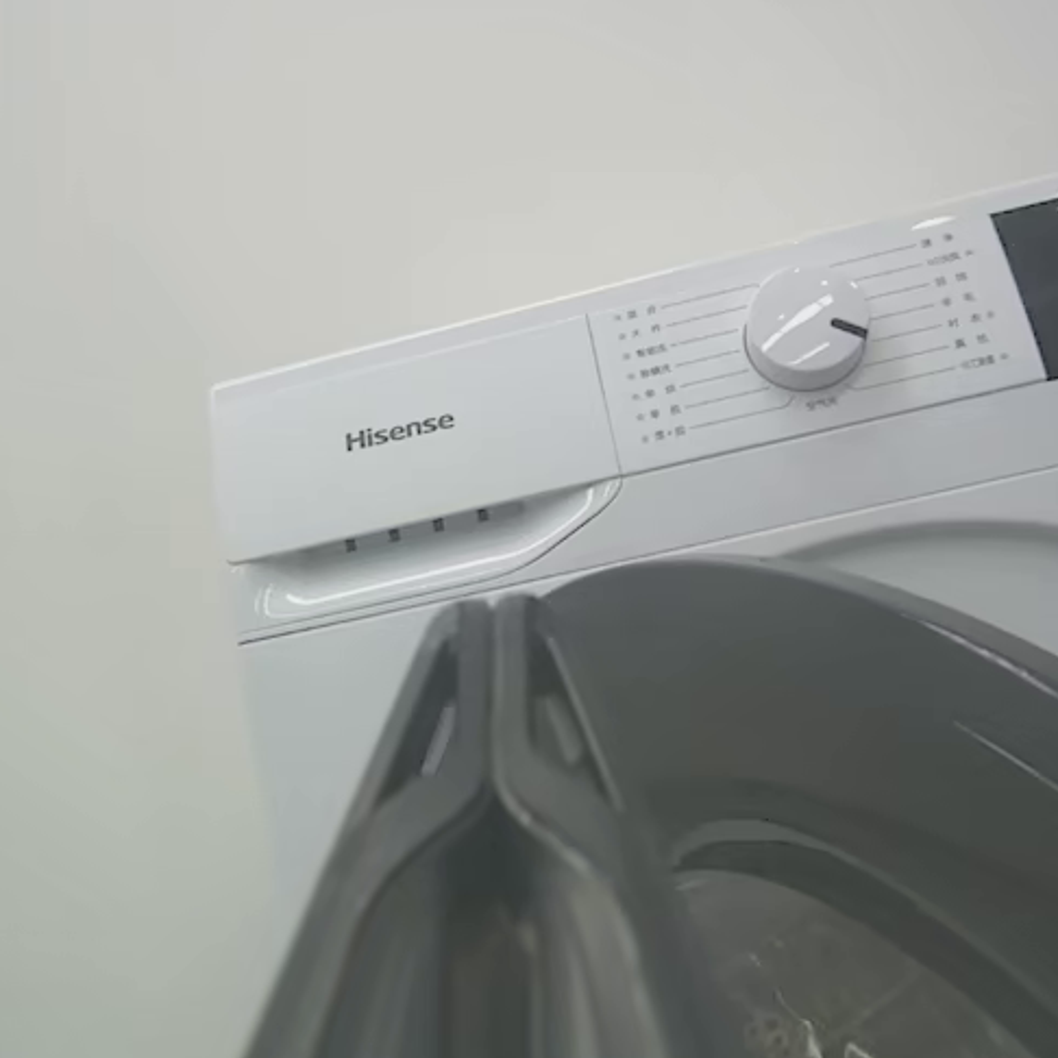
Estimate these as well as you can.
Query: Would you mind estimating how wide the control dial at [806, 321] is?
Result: 0.057m
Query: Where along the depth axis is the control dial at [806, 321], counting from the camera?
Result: 0.497m
